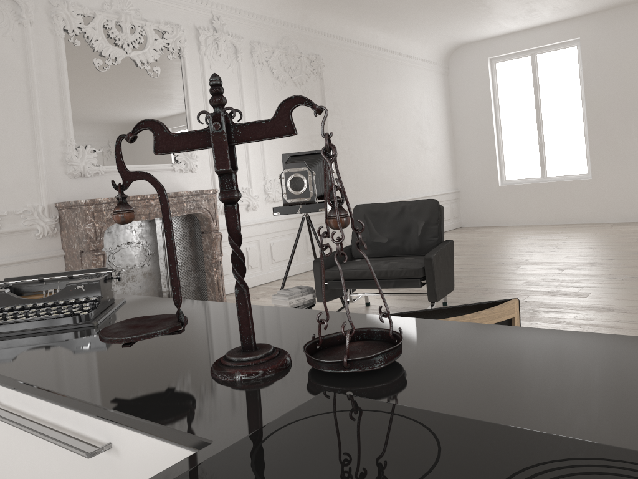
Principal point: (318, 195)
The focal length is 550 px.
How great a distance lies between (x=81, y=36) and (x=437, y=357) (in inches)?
210

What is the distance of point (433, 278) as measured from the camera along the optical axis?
13.2 ft

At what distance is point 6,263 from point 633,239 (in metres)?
7.71

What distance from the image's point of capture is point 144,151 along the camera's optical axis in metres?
5.71

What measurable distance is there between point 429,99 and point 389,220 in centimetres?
665

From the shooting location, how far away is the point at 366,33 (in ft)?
30.0

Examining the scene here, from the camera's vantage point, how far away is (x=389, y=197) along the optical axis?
9.54 meters

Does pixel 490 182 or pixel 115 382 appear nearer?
pixel 115 382

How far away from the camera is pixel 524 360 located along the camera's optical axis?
812mm

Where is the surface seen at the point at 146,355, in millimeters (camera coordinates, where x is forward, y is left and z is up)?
(1031, 324, -299)

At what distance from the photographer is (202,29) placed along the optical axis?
639 cm

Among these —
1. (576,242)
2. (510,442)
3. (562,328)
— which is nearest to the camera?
(510,442)

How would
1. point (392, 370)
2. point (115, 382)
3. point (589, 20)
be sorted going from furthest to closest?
1. point (589, 20)
2. point (115, 382)
3. point (392, 370)

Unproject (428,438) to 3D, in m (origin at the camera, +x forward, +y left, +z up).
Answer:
(0.59, -0.12, -0.26)

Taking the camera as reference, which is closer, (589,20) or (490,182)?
(589,20)

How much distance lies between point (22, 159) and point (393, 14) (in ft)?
20.3

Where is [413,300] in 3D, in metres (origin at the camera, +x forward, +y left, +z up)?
(5.26, -0.90, -1.00)

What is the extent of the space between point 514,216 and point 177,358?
11003 mm

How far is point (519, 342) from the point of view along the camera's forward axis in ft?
2.95

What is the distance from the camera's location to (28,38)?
4817 millimetres

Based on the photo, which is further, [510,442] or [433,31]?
[433,31]

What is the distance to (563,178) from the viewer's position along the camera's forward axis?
420 inches

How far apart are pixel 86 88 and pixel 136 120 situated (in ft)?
1.91
